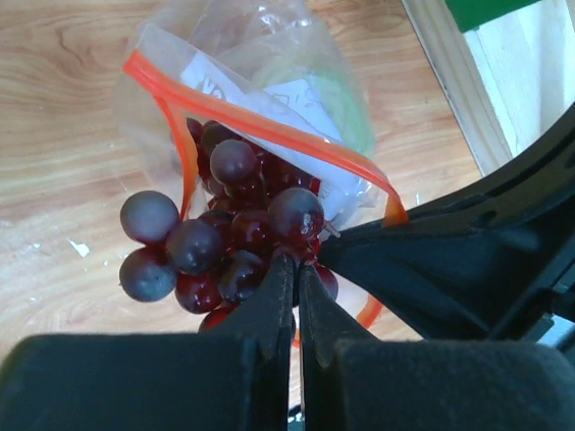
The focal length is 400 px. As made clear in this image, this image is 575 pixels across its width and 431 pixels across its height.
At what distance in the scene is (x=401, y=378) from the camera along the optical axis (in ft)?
0.103

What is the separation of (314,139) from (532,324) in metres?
0.098

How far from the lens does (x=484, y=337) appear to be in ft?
0.486

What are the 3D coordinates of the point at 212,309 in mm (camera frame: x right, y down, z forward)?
(-30, 38, 160)

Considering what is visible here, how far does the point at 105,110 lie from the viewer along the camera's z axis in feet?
0.950

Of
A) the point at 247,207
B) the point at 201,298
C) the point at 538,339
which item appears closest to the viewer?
the point at 538,339

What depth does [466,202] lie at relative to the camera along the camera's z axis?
0.492ft

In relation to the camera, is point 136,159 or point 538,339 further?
point 136,159

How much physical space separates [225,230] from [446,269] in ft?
0.291

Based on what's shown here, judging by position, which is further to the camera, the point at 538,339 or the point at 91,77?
the point at 91,77

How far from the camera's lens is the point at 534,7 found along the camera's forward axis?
0.455 meters

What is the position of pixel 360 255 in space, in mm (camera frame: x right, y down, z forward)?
(32, 17, 171)

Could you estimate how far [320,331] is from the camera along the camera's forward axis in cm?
8.1

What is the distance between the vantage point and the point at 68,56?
27.4 centimetres

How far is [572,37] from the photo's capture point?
0.492 m

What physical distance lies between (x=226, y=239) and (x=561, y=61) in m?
0.537

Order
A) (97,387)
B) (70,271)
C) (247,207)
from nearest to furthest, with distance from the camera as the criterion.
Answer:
(97,387), (247,207), (70,271)

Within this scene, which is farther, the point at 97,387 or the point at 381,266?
the point at 381,266

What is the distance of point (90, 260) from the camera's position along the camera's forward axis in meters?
0.302

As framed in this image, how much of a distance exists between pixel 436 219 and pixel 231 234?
0.081 m

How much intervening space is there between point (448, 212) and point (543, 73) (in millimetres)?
453

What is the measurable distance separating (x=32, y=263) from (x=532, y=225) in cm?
30.9

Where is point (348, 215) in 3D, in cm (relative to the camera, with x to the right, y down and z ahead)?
(2.9, 0.0, 18.8)
